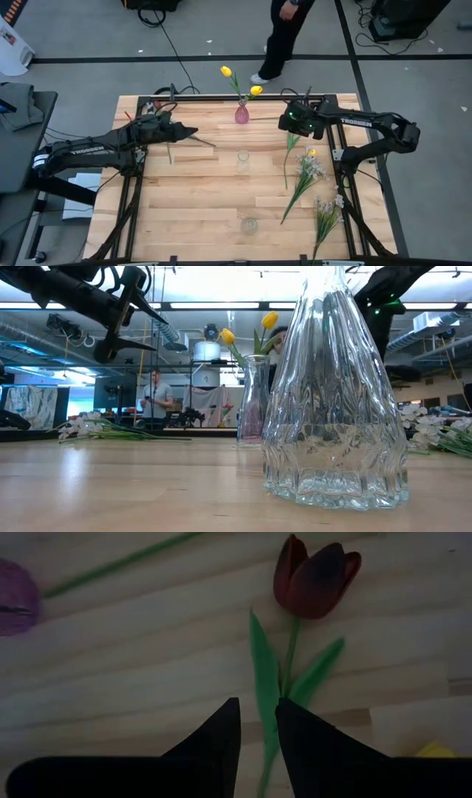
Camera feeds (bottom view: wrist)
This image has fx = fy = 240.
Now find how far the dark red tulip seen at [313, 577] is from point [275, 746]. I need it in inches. about 4.9 inches
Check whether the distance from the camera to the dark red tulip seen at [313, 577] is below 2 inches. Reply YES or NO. NO
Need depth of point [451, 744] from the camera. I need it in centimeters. about 16.1 centimeters
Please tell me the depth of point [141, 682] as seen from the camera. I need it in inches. about 8.0 inches
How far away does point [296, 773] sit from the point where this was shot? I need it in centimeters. about 8.2 centimeters
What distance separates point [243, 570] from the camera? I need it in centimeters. about 17.1 centimeters
